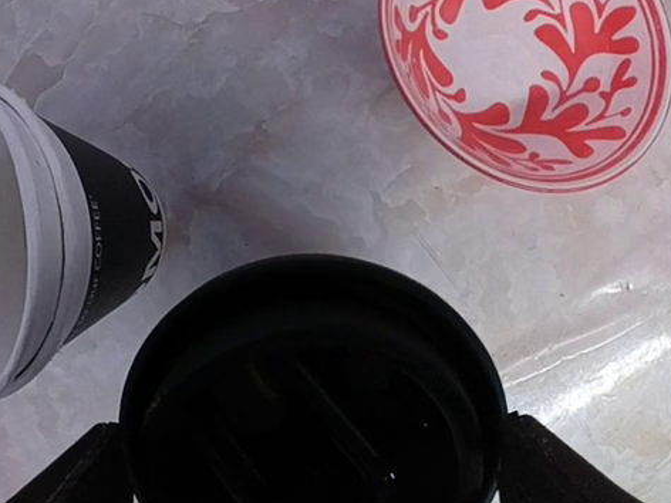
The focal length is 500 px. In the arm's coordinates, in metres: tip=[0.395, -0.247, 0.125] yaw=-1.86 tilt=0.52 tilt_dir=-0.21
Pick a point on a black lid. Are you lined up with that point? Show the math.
Black lid: pixel (313, 399)
Spot straight below the gripper: (313, 451)
Gap right in the image ~ 0.001 m
Gap up in the image ~ 0.012 m
Image right, in the arm's axes = (cos(yaw), sin(yaw)) = (cos(-1.86), sin(-1.86)) = (-0.285, -0.958)
Image up, in the arm's axes = (-sin(yaw), cos(yaw)) = (0.958, -0.285)
Move = gap right * image right + gap up * image up = 0.001 * (-0.285, -0.958) + 0.012 * (0.958, -0.285) = (0.011, -0.004) m
Target = tip + move = (0.395, -0.247) + (0.011, -0.004) = (0.406, -0.251) m
Distance to move = sqrt(0.011**2 + (-0.004)**2) = 0.012 m
Lined up (within 0.02 m)? 0.012 < 0.02, so yes
